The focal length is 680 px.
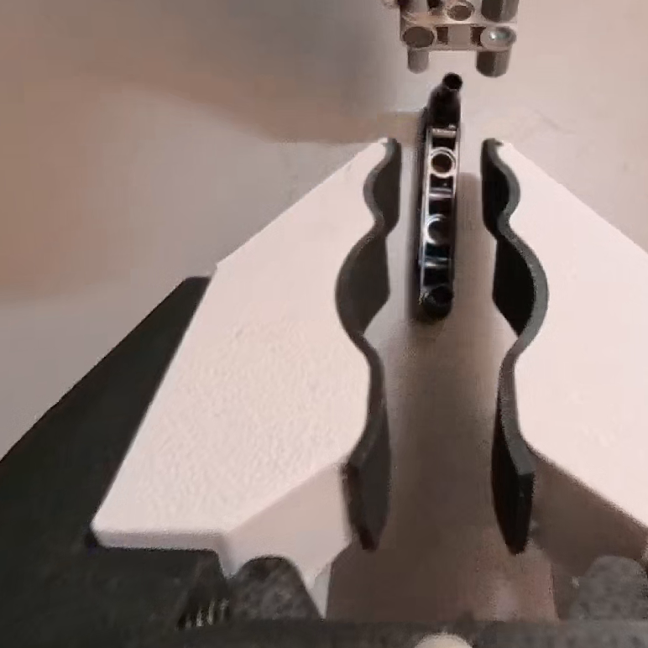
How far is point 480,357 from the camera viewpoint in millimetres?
149

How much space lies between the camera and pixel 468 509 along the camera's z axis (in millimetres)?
146

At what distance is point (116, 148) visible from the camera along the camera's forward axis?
0.154 m

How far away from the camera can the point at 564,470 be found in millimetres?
69

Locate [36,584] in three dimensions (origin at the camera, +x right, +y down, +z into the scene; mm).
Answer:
(-23, 21, 69)

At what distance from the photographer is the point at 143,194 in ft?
0.502

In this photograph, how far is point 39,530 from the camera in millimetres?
73

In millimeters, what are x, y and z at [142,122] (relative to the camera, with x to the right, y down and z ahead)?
(-39, -47, 155)

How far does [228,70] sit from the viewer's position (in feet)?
0.515

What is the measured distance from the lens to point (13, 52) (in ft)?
0.512

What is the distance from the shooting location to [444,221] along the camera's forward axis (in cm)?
14.7
